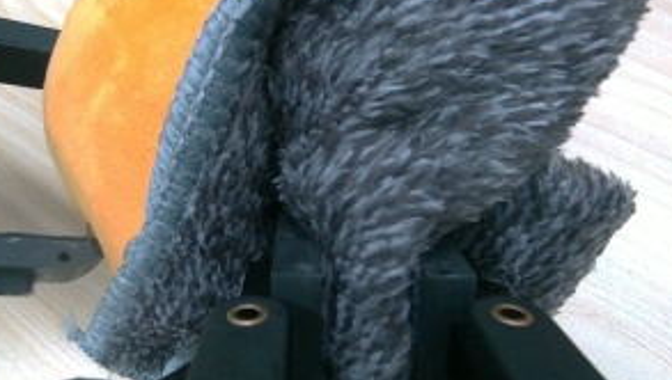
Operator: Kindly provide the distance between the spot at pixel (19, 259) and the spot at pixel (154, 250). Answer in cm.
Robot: 7.1 centimetres
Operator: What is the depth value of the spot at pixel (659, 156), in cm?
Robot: 21.0 centimetres
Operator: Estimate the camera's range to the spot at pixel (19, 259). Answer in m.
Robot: 0.129 metres
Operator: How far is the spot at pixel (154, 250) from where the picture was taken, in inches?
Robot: 3.3 inches
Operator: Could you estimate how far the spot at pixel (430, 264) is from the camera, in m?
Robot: 0.078 metres
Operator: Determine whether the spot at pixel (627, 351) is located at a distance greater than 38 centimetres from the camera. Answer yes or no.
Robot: no
